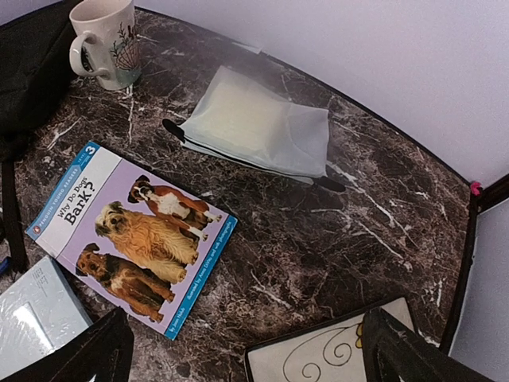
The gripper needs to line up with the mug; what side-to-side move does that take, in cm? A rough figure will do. Left: 18 cm.
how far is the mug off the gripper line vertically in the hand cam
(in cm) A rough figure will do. Up: 16 cm.
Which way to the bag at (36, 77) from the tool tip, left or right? Left.
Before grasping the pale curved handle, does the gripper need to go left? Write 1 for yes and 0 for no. 1
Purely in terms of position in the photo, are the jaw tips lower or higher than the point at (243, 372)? Higher.
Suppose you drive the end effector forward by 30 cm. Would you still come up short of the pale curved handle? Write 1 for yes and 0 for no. 0
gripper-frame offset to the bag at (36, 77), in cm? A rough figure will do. Left: 30 cm, up: 11 cm, forward: 26 cm.
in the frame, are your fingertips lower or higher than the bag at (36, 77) Lower.
